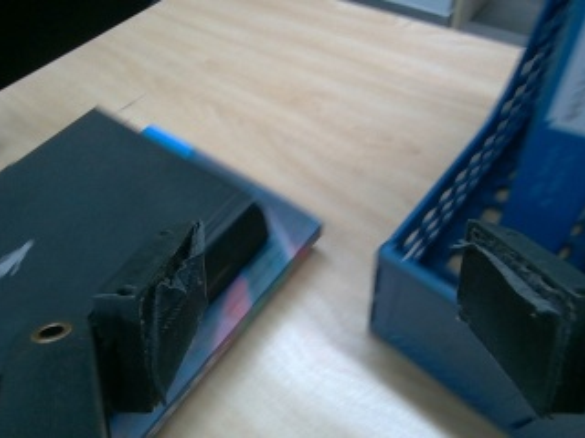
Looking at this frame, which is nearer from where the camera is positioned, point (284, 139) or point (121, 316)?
point (121, 316)

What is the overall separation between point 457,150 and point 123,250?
0.260m

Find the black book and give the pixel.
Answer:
(50, 247)

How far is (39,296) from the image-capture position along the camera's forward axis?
7.43 inches

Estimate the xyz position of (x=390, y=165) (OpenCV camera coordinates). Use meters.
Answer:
(0.078, -0.043, 0.315)

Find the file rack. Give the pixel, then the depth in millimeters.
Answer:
(425, 274), 158 millimeters

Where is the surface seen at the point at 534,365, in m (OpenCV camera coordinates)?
(0.044, 0.027, 0.070)

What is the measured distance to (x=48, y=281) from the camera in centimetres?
19.3

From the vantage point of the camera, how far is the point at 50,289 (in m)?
0.191

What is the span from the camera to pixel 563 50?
0.132 m

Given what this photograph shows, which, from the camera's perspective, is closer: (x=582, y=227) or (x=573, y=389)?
(x=573, y=389)

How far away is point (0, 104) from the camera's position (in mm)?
419

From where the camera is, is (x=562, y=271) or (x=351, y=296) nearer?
(x=562, y=271)

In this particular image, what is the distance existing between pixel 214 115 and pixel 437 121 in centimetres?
20.1

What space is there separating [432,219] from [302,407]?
12.5 centimetres

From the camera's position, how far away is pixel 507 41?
1416mm

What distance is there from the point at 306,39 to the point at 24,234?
13.64 inches

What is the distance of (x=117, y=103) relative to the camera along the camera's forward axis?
0.400m

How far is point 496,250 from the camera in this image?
85 mm
